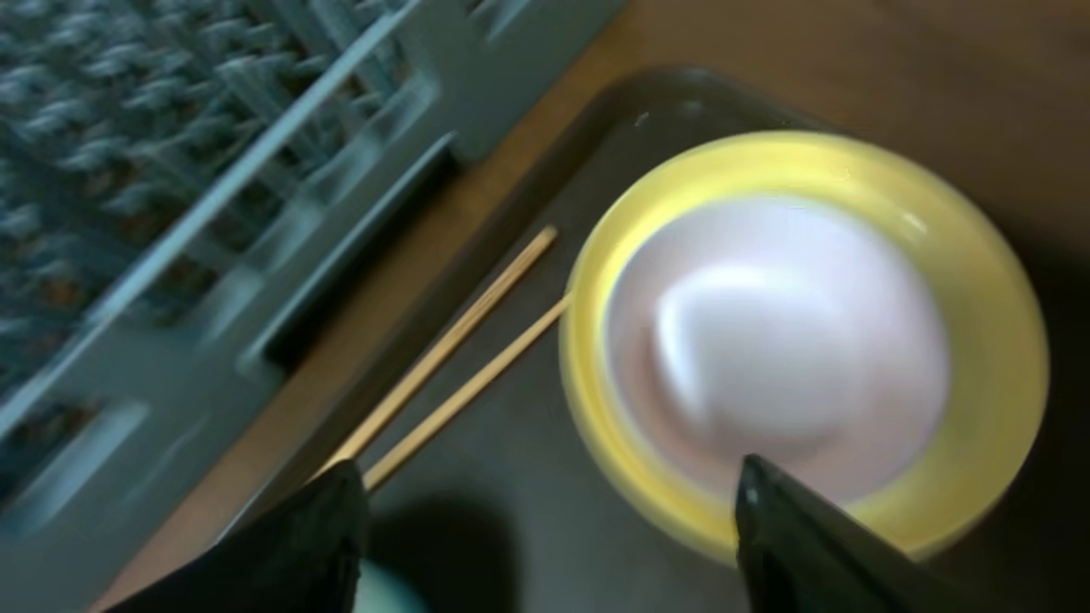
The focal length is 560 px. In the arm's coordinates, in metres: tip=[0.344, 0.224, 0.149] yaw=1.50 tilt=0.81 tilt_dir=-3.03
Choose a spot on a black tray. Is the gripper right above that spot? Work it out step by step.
Black tray: at (508, 530)
Going straight down, the gripper lands at: (607, 512)
Error right in the picture: about -0.044 m
Error up in the picture: about -0.008 m
Picture right, in the arm's axes = (cos(yaw), sin(yaw)) = (cos(1.50), sin(1.50)) = (0.071, 0.997)
Picture up, in the arm's axes = (-sin(yaw), cos(yaw)) = (-0.997, 0.071)
Move = error right * picture right + error up * picture up = -0.044 * (0.071, 0.997) + (-0.008) * (-0.997, 0.071) = (0.005, -0.044) m
Goal = tip + move = (0.344, 0.224) + (0.005, -0.044) = (0.349, 0.180) m
Length of the move = sqrt(0.005^2 + (-0.044)^2) = 0.044 m
Lined up (within 0.02 m)? 0.044 >= 0.02, so no
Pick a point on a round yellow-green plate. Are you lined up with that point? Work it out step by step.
Round yellow-green plate: at (823, 167)
Going straight down, the gripper lands at: (607, 512)
Error right in the picture: about 0.106 m
Error up in the picture: about 0.150 m
Picture right, in the arm's axes = (cos(yaw), sin(yaw)) = (cos(1.50), sin(1.50)) = (0.071, 0.997)
Picture up, in the arm's axes = (-sin(yaw), cos(yaw)) = (-0.997, 0.071)
Move = error right * picture right + error up * picture up = 0.106 * (0.071, 0.997) + 0.150 * (-0.997, 0.071) = (-0.142, 0.116) m
Goal = tip + move = (0.344, 0.224) + (-0.142, 0.116) = (0.202, 0.340) m
Length of the move = sqrt((-0.142)^2 + 0.116^2) = 0.183 m
Lined up (within 0.02 m)? 0.183 >= 0.02, so no
